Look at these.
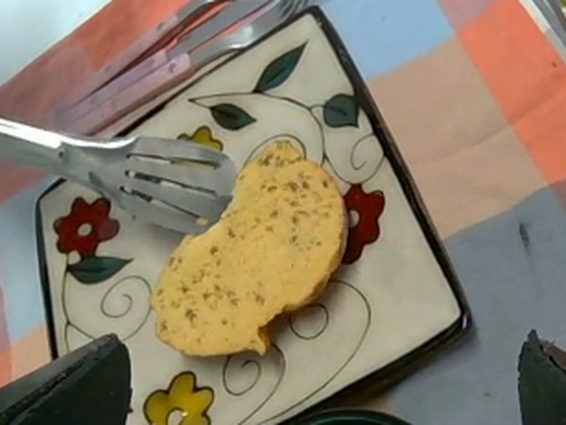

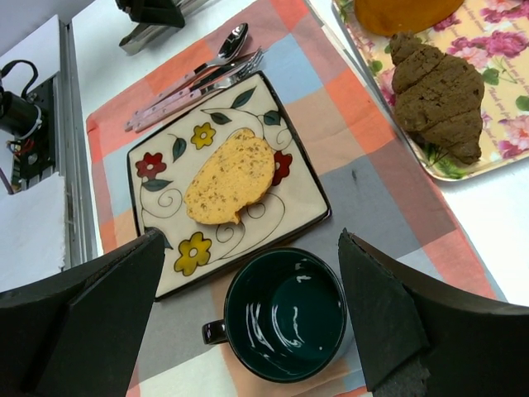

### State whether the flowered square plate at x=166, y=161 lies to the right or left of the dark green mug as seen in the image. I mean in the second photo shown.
Left

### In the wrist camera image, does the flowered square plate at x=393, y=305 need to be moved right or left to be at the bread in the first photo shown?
Left

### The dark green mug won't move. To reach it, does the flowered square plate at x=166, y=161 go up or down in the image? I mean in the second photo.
Down

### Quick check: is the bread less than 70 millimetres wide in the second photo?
No

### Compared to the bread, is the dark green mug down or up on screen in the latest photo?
Down

